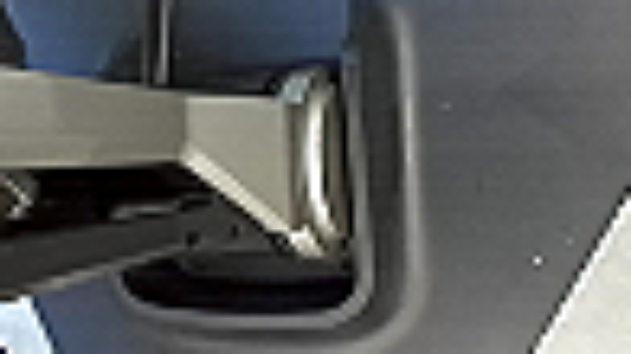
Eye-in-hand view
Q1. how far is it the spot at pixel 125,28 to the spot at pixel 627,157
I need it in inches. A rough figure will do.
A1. In the real scene, the spot at pixel 125,28 and the spot at pixel 627,157 are separated by 15 in, point to point.

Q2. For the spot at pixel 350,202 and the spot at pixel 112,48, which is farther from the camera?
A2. Given the spot at pixel 350,202 and the spot at pixel 112,48, the farther one from the lens is the spot at pixel 112,48.

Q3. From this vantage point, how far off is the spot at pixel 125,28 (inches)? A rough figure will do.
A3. From the viewpoint of this photo, the spot at pixel 125,28 is 19 in away.

